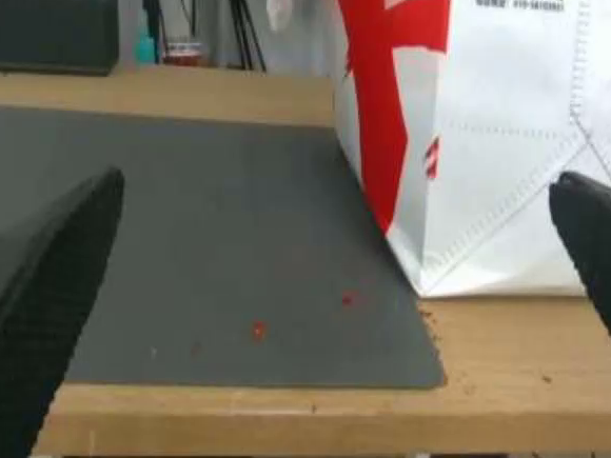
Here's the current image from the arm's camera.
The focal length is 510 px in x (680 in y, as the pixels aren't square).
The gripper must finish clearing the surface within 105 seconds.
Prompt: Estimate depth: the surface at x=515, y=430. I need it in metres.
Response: Roughly 0.284 m.

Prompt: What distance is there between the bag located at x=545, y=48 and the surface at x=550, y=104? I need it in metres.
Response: approx 0.027 m

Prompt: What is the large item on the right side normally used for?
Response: Carrying things

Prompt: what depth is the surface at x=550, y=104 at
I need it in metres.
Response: I'd estimate 0.328 m.

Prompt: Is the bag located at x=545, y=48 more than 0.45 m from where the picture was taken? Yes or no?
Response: no

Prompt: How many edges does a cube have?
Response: A cube has 12 edges.

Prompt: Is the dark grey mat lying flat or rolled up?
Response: The mat is lying flat.

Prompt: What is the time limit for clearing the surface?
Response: The time limit is 105 seconds.

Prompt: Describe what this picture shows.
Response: A white and red bag stands on a wooden table beside a dark grey mat with a few small red bits on it, with black gripper fingers at the sides of the view.

